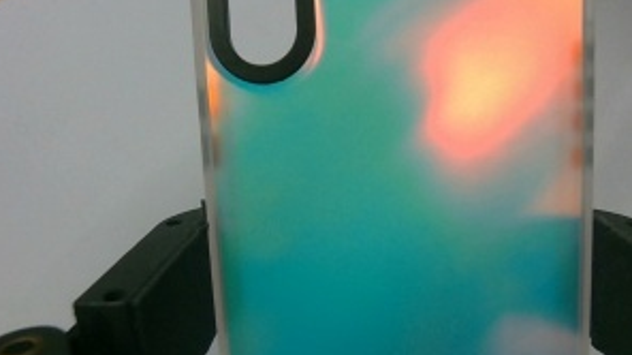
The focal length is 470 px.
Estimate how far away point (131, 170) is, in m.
0.22
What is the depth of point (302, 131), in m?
0.07
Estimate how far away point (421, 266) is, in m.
0.08
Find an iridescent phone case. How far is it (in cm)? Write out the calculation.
Pixel: (393, 142)
Opposite edges: (208, 201), (583, 201)
Span in the image = 583 - 208 = 375 px
True span ~ 6.2 cm
Distance = focal length * true span / span in the image = 470 * 6.2 / 375 = 7.8 cm
